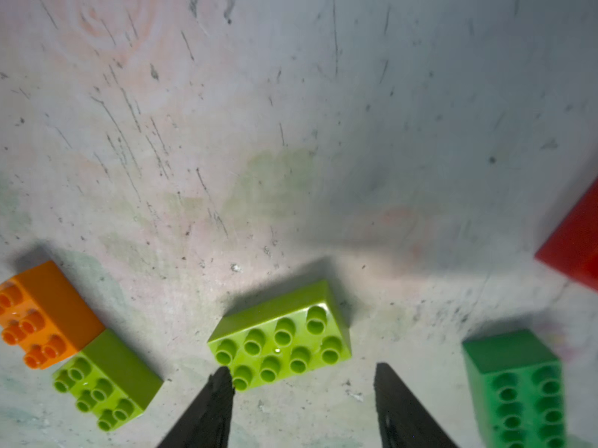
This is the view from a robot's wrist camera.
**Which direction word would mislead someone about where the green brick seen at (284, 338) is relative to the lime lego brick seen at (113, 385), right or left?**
left

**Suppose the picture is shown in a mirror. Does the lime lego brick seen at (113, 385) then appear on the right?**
yes

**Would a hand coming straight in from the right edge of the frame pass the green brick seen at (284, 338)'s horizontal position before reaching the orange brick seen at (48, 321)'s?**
yes

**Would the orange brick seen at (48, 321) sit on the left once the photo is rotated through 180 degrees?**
no

